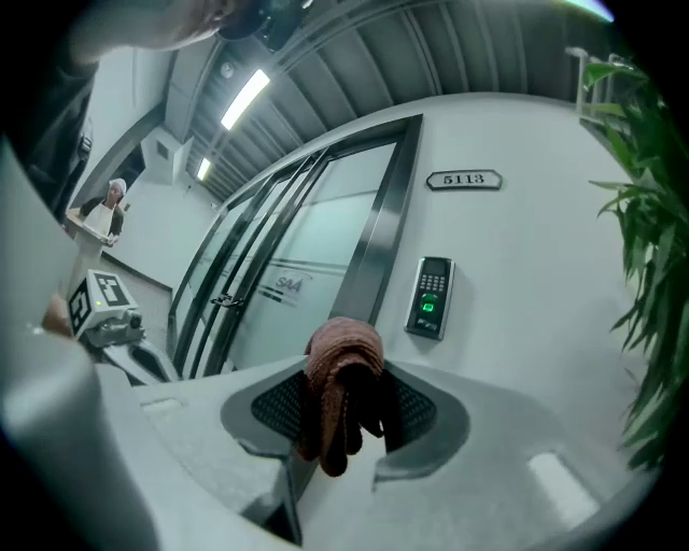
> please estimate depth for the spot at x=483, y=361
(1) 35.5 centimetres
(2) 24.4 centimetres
2
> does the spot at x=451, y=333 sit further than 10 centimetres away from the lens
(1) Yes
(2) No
1
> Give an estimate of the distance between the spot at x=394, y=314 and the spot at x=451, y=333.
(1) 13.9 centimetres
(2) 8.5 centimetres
1
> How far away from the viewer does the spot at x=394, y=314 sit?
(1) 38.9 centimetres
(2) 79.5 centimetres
1
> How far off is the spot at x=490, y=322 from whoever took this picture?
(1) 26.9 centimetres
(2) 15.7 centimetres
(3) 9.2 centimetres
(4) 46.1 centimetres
1
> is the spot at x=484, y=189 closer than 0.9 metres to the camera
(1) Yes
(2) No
1
